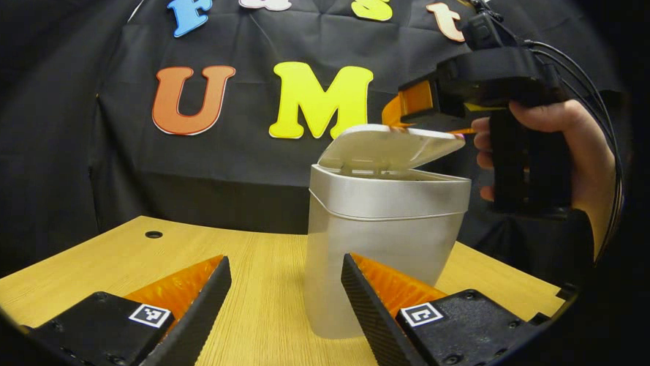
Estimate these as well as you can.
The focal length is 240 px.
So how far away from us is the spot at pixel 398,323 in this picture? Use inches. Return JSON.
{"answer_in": 3.1}
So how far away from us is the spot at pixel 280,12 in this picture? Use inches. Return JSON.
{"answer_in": 25.0}
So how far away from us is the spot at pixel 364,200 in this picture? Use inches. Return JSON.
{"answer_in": 8.3}
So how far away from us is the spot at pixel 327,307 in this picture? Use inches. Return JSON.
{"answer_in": 9.8}
